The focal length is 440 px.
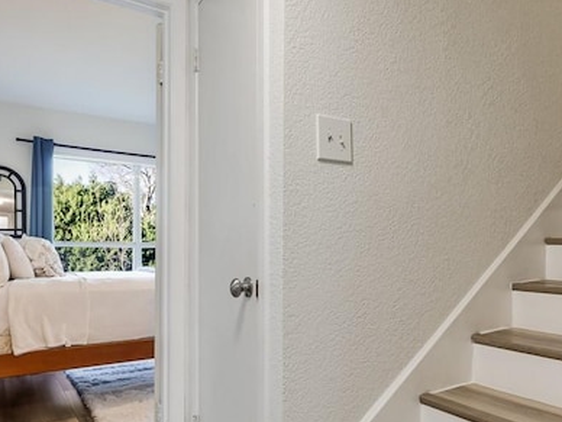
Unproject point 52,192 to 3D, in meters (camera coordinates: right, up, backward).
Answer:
(-2.73, 0.21, -5.39)

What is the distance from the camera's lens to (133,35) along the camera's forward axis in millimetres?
3585

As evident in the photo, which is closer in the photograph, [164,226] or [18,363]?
[164,226]

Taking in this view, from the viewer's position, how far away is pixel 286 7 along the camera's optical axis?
131 centimetres

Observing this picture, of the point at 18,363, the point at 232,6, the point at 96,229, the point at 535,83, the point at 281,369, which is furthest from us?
the point at 96,229

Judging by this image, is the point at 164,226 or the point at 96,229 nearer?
the point at 164,226

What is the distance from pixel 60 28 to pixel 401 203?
3.15m

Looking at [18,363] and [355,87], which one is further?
[18,363]

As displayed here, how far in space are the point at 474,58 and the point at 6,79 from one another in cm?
450

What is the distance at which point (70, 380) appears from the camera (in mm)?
3210

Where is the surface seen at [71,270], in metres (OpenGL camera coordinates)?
(-2.65, -0.76, -5.61)

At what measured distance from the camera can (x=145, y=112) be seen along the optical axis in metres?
5.67

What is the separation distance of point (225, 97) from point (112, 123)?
4857mm

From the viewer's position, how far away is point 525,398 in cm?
137

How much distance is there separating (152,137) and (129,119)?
1.17ft

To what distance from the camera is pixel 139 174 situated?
6.17m

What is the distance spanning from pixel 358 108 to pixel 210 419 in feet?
3.91

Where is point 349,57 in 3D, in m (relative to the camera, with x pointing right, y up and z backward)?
(0.21, 0.47, -1.41)

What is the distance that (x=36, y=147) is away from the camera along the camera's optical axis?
5256 mm

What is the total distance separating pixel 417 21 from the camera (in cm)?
156

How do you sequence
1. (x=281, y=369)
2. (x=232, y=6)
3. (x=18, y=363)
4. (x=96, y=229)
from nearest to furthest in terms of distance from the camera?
(x=281, y=369)
(x=232, y=6)
(x=18, y=363)
(x=96, y=229)

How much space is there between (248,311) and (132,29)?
2897 millimetres

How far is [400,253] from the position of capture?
1.43 m
